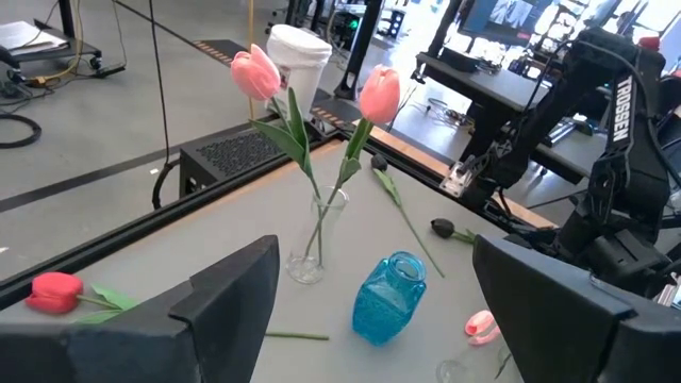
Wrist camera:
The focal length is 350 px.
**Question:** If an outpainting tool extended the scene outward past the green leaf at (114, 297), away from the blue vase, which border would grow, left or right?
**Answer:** left

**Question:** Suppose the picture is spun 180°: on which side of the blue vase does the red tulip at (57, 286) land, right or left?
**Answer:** right

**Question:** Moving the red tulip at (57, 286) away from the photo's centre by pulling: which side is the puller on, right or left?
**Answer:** left

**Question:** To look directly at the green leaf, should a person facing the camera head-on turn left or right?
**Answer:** right

